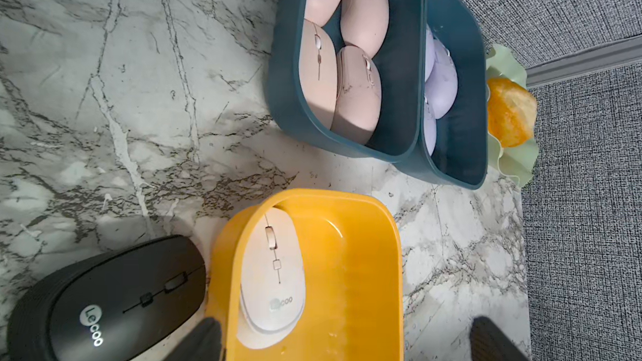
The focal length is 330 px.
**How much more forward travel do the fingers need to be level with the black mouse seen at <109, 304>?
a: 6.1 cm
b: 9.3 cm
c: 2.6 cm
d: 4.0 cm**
a

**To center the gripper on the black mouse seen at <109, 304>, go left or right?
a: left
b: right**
a

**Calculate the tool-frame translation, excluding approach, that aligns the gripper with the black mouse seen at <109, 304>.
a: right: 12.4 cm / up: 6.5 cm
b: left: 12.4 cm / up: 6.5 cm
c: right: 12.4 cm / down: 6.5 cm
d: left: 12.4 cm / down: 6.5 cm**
d

